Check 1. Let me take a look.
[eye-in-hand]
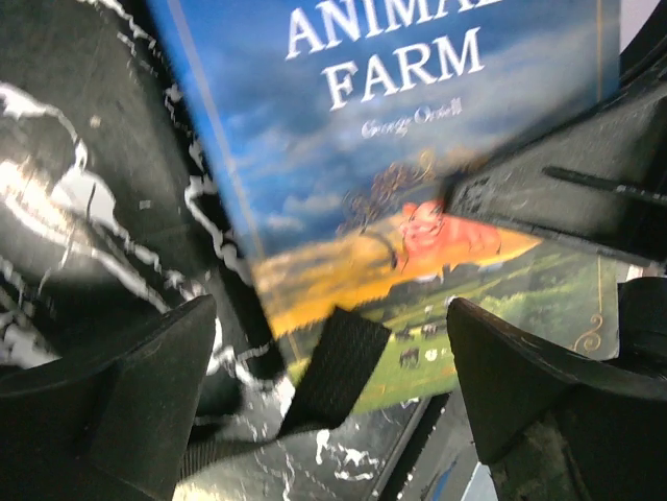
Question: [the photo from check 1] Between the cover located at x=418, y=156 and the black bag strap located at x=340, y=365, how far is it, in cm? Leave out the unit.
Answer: 9.0

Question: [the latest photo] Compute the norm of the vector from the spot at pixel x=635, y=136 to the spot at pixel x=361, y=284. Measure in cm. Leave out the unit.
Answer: 11.0

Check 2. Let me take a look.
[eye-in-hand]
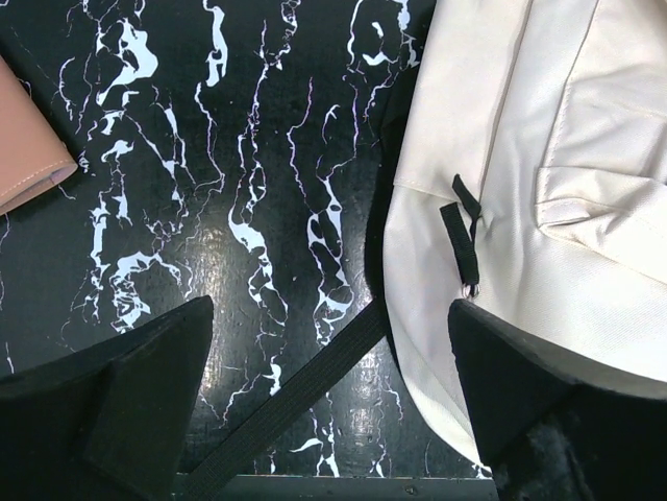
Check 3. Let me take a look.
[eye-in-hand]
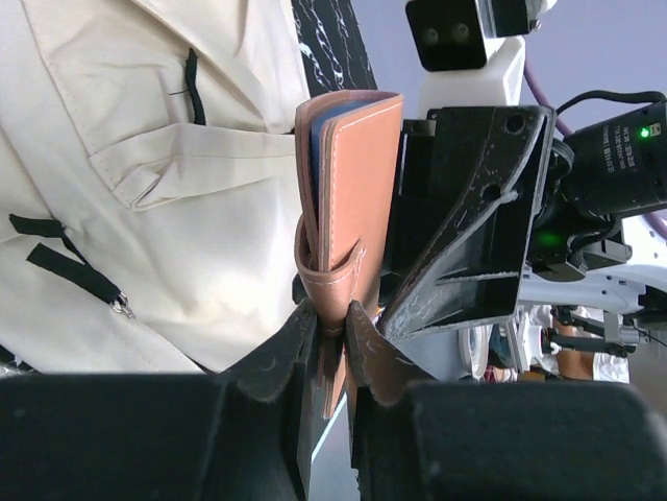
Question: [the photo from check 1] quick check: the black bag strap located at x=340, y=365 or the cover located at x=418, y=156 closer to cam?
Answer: cover

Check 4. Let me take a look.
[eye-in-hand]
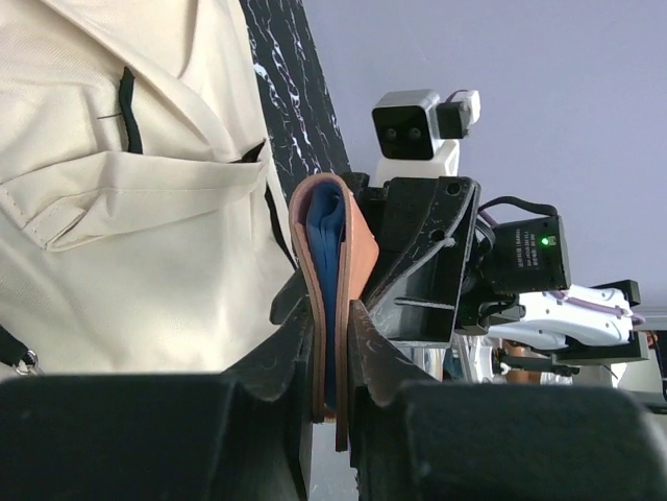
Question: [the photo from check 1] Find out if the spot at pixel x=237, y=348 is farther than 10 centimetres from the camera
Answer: yes

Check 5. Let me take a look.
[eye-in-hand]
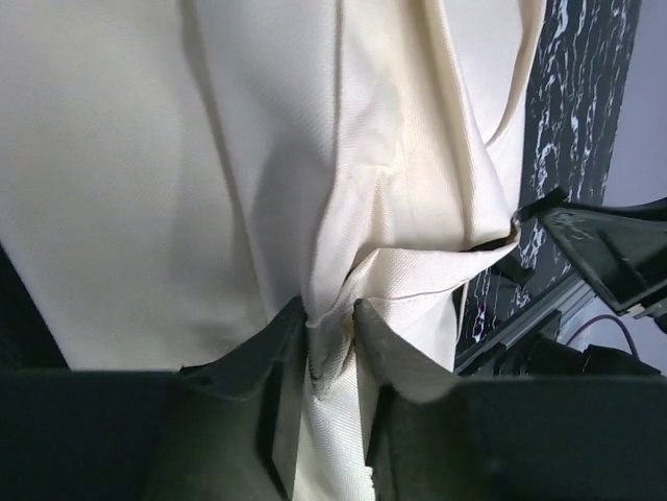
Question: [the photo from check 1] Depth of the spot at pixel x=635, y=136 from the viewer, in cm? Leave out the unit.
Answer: 13.8

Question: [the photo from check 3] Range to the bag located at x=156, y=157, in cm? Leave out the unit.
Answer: 23.9

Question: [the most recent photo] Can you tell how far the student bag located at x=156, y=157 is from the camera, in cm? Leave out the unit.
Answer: 15.8

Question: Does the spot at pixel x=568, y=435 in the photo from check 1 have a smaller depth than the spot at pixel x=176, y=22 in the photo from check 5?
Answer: yes

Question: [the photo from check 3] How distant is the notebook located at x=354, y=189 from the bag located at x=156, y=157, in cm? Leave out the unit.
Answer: 16.8

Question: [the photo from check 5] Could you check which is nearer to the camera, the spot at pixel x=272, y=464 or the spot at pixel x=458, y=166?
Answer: spot at pixel x=272, y=464

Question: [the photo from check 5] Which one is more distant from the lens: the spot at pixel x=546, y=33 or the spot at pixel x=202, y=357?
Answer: spot at pixel x=546, y=33

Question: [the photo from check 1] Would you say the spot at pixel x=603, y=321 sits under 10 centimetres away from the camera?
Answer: no

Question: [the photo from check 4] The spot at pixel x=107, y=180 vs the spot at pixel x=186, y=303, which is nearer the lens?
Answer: spot at pixel x=107, y=180

